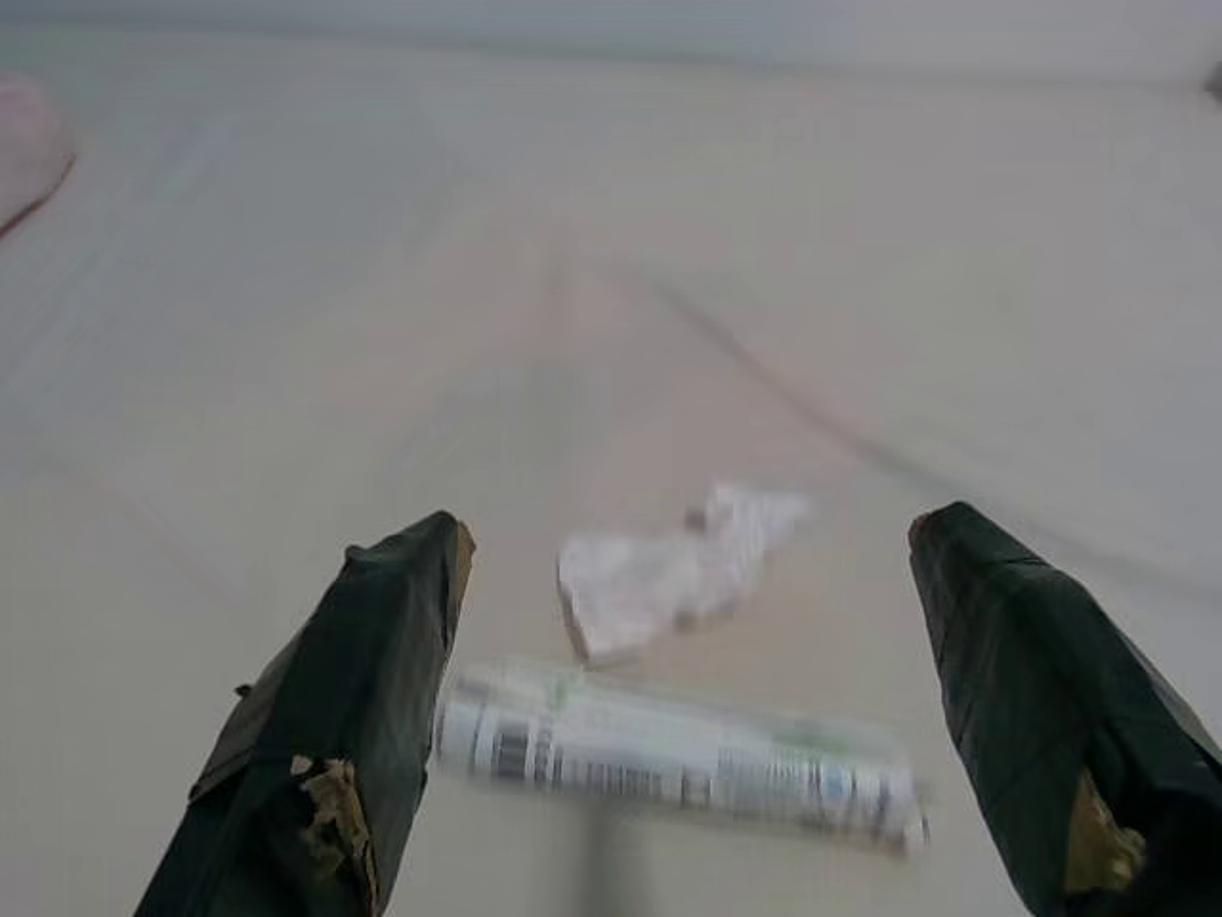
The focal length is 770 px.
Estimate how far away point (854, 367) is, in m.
0.386
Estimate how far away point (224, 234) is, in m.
0.458
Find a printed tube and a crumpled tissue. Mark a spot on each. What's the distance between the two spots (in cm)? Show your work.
Printed tube: at (669, 755), depth: about 22.5 cm
Crumpled tissue: at (674, 575), depth: about 27.9 cm
Offset across the image: about 4.4 cm
Depth offset = 27.9 - 22.5 = 5.4 cm
Total distance = sqrt(offset across the image^2 + depth offset^2) = sqrt(4.4^2 + 5.4^2) = 7.0 cm
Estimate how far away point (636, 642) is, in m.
0.259
